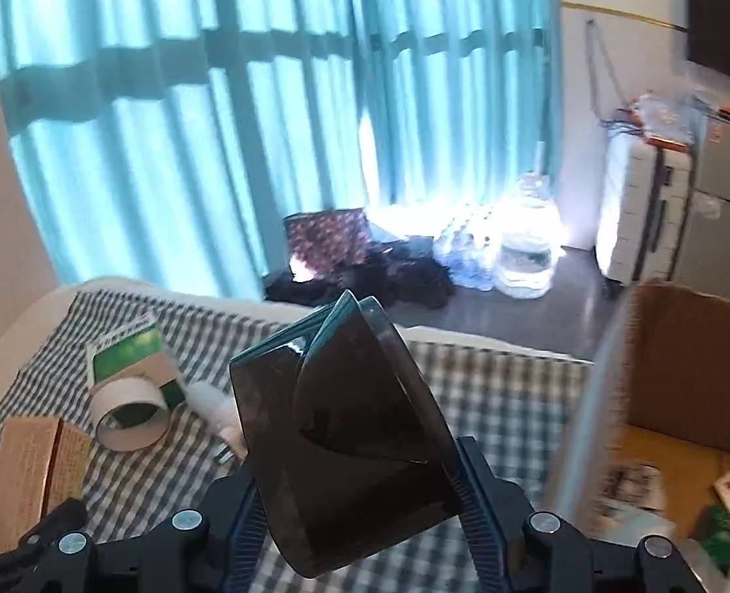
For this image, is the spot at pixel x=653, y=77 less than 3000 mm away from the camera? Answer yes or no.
Yes.
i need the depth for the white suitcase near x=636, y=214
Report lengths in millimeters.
1217 mm, roughly.
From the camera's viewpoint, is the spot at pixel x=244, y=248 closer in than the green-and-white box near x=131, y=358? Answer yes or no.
No.
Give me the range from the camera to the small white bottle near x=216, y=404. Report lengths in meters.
0.347 m from the camera.
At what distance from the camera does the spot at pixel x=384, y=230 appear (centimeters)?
About 181.2 cm from the camera.
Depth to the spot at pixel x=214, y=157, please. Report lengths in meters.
1.066 m, roughly.
